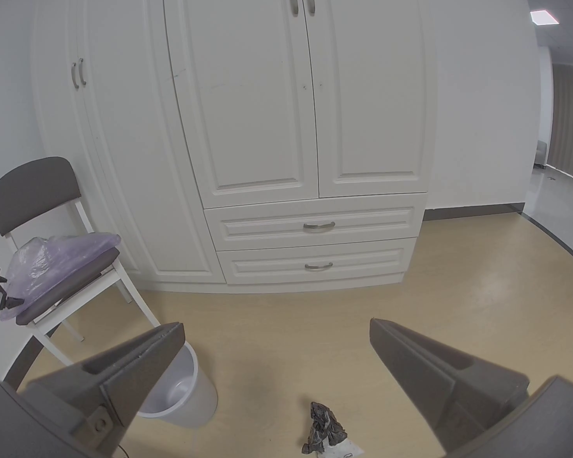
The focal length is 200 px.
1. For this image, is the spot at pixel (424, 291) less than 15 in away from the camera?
No.
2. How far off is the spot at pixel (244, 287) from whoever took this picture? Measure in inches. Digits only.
34.6
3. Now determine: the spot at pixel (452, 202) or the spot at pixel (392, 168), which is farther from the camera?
spot at pixel (452, 202)
